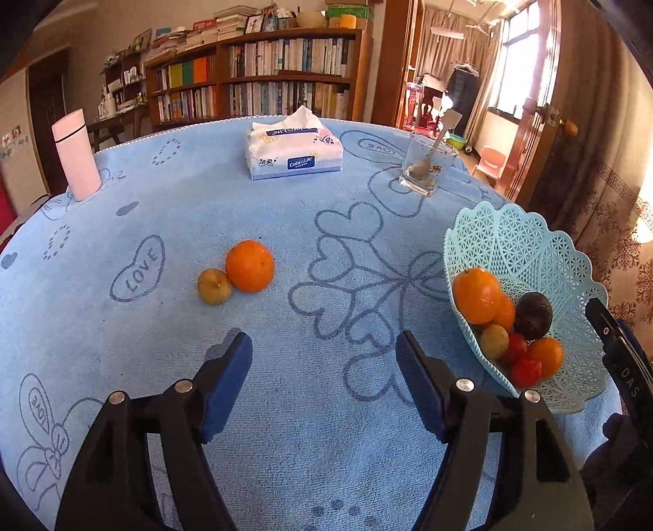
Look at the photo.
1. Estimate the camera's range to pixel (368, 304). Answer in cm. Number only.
19.3
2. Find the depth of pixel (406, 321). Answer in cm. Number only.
18.4
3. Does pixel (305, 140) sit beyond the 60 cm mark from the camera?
No
